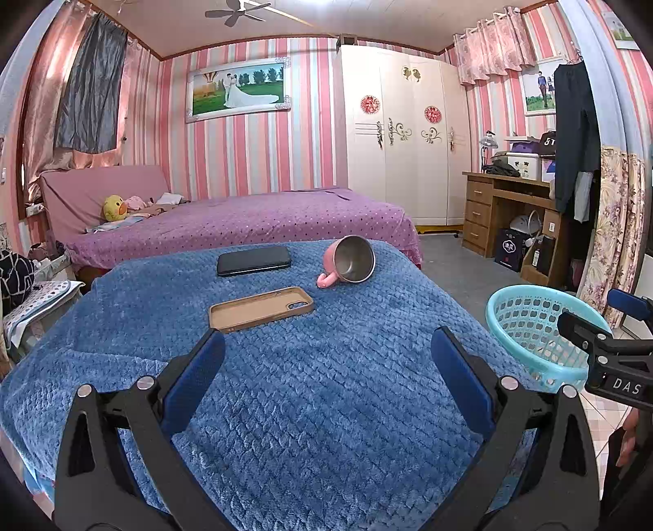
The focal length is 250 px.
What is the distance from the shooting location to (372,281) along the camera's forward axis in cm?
41.3

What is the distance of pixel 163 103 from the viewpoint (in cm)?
229.6

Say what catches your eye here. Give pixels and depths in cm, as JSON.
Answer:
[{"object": "tan phone case", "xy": [261, 309], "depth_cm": 35.3}, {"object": "wooden desk", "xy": [510, 208], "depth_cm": 174.7}, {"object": "purple bed", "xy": [245, 221], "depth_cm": 114.6}, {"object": "black phone", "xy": [253, 262], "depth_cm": 49.6}, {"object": "blue blanket", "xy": [306, 388], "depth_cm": 21.5}]

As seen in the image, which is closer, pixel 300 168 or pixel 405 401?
pixel 405 401

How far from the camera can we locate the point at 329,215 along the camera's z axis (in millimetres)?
1166

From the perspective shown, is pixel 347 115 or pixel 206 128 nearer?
pixel 347 115

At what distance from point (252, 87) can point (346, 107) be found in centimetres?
126.6

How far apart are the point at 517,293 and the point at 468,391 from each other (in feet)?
1.38

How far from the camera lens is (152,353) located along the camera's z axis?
9.66 inches

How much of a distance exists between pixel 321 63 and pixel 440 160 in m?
1.92

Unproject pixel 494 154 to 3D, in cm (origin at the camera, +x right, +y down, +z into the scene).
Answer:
(180.3, -113.1, 209.8)

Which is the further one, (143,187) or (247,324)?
(143,187)

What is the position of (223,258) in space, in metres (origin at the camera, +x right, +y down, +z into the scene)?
(-0.218, -0.004, 0.504)

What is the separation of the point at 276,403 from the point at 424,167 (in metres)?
2.81

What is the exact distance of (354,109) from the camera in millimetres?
2219

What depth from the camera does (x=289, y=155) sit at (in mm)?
2854

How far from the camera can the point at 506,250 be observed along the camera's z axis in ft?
5.57

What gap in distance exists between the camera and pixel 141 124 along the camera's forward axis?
2.05 metres
